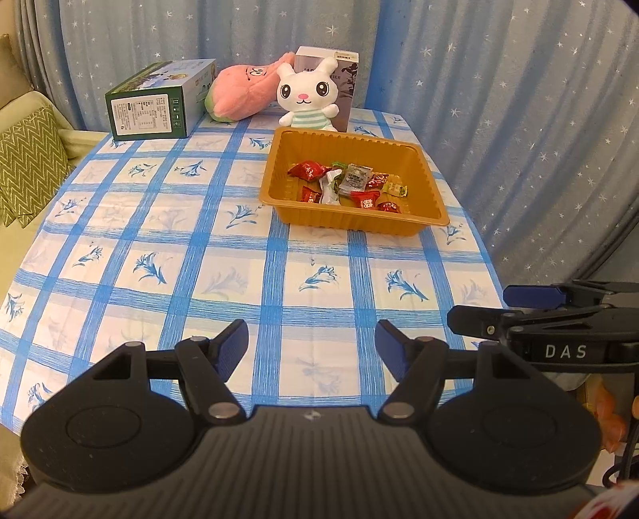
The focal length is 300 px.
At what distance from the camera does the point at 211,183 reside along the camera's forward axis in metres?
0.496

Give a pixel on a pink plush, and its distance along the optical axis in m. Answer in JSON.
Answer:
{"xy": [240, 89], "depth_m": 0.578}

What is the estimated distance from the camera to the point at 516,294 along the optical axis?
0.207 meters

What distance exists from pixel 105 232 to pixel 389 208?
18.46 inches

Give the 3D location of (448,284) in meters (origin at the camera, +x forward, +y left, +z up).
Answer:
(0.411, -0.204, -0.046)

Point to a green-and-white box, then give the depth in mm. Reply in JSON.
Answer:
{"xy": [160, 99], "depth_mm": 512}

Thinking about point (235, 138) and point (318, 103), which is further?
point (235, 138)

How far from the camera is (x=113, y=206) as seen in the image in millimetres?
438

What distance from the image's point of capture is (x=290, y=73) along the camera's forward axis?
534mm

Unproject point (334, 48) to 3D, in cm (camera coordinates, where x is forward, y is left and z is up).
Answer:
(65.3, -5.8, 54.1)

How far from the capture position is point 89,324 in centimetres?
30.2

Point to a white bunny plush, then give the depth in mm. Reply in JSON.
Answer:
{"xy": [308, 95], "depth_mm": 521}

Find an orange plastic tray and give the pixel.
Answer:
(280, 167)

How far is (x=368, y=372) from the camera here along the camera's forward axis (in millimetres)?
317

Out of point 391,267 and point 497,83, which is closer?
point 391,267

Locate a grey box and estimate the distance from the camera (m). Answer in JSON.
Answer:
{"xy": [346, 79], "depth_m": 0.559}

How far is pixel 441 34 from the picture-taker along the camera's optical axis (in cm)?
58.2

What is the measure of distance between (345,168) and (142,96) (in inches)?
18.21

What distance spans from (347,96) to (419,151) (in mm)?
211

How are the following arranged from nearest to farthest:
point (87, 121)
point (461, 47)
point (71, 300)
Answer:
point (71, 300), point (461, 47), point (87, 121)

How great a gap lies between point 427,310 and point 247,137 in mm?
502

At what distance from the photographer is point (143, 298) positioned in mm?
342
